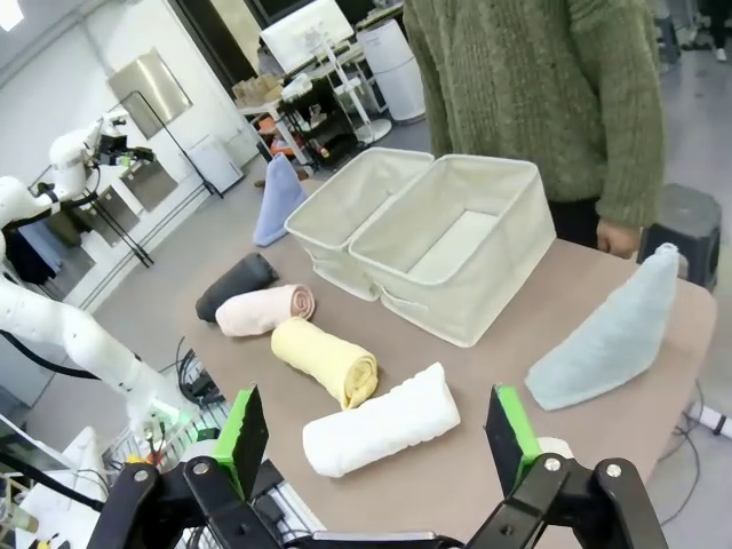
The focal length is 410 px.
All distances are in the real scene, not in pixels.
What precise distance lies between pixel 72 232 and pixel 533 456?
14.240ft

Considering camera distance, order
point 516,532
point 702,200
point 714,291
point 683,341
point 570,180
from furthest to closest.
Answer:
1. point 714,291
2. point 702,200
3. point 570,180
4. point 683,341
5. point 516,532

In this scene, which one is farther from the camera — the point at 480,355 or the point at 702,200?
the point at 702,200

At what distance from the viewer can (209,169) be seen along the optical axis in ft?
13.355

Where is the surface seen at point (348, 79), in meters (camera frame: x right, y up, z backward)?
(-0.159, 1.705, -3.193)

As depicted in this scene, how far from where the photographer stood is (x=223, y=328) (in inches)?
33.11

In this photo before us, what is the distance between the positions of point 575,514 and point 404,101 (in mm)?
3464

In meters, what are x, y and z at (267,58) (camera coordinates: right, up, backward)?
(-0.832, 1.862, -3.037)

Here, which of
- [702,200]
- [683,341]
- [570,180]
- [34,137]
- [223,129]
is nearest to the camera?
[683,341]

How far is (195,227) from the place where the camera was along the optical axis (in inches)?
153.11

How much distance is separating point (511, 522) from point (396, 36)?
3.331 metres

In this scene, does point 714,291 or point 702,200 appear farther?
point 714,291

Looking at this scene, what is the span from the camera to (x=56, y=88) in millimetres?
2955

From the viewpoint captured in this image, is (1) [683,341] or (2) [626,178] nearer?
(1) [683,341]

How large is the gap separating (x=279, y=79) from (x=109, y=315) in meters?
2.739

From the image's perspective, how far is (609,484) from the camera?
0.081 meters

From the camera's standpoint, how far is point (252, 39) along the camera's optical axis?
3866 mm

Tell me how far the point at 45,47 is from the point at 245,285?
4.154 m

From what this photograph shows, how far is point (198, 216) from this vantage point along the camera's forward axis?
13.337 ft

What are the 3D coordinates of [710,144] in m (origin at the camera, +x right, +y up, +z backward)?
(1.994, 0.805, -1.713)

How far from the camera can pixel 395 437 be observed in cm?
50.3

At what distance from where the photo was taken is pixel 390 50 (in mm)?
2838

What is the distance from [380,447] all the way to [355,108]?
3385mm
